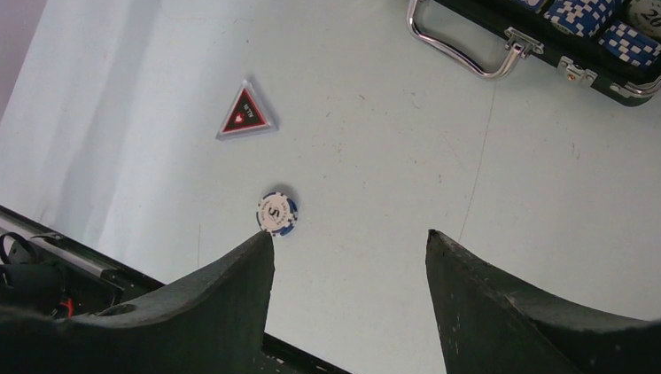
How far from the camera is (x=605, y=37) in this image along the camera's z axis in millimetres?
262

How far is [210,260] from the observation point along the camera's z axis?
402 mm

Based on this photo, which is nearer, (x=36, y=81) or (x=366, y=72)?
(x=366, y=72)

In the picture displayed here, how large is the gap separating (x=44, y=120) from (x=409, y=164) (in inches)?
20.58

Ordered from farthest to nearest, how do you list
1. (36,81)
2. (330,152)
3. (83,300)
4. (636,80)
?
(36,81)
(83,300)
(330,152)
(636,80)

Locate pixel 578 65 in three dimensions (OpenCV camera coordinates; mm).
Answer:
(181, -89, 269)

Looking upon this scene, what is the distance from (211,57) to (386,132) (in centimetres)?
23.8

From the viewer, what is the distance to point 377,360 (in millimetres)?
319

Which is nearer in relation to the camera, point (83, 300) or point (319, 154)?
point (319, 154)

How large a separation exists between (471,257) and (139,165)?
44.9 cm

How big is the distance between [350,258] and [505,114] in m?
0.183

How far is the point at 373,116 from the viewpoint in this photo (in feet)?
1.185

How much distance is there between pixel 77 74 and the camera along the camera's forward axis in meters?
0.544

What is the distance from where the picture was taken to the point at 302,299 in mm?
355

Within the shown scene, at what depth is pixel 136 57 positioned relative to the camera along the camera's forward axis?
50.4cm

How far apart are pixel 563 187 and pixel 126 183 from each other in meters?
0.464

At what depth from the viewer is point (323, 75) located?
0.391 meters

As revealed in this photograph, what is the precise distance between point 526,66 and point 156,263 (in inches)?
16.57

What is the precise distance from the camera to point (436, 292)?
0.128 m

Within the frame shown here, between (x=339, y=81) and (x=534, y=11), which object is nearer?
(x=534, y=11)

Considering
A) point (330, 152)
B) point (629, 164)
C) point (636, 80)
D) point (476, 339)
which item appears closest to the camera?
point (476, 339)

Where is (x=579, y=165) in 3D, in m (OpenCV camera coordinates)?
(0.194, -0.017, 0.286)

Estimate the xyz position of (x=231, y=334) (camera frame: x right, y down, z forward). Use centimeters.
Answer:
(-2.4, 3.7, 9.5)
